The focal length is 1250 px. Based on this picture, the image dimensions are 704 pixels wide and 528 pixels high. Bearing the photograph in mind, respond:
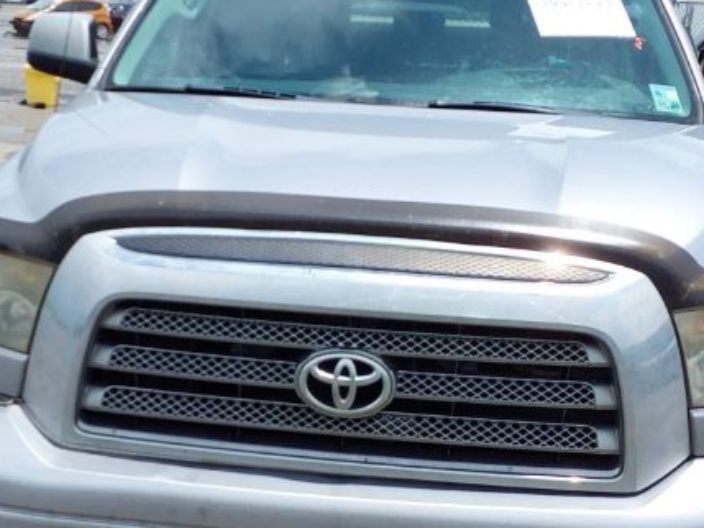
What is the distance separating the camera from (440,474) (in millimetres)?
2375

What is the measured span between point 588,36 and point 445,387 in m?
1.85

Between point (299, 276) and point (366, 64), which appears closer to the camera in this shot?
point (299, 276)

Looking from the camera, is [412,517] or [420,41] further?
[420,41]

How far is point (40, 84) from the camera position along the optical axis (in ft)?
54.7

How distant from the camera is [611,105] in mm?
3673

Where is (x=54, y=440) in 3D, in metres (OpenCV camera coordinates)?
(-0.58, 0.34, 2.39)

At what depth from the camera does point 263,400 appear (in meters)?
2.39

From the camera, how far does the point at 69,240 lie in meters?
2.44

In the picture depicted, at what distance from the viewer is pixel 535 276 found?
2.35 meters

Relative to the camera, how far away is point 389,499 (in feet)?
7.62

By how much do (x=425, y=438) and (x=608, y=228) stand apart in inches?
21.2

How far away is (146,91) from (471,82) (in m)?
0.95

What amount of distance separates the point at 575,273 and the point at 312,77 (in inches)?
60.4

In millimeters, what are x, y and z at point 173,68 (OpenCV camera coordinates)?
(-537, -588, 3750)

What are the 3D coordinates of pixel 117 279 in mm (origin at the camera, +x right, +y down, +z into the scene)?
(-449, 30, 2370)

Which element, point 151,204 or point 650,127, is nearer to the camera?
point 151,204

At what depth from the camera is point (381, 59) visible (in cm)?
378

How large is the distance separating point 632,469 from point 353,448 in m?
0.53

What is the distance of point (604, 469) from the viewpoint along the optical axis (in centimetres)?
239

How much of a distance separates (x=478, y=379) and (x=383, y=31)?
1772 millimetres
